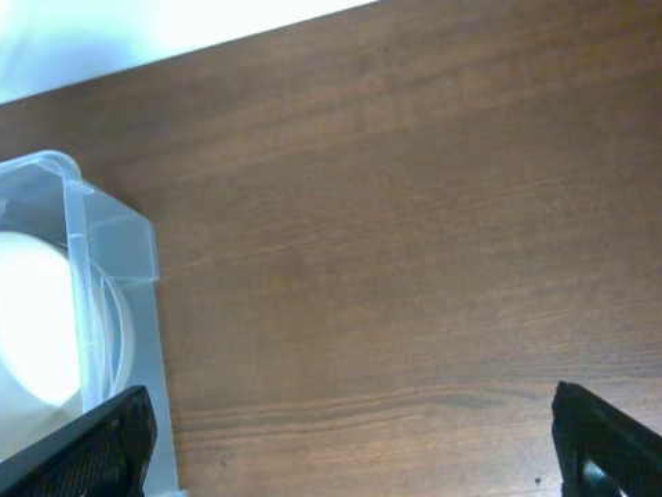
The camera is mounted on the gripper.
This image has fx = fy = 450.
What depth does the camera see the container at 26,195 at? Roughly is fine. Spell it out. Thirty-nine centimetres.
The container at 26,195 left of the gripper? Return a boolean. True
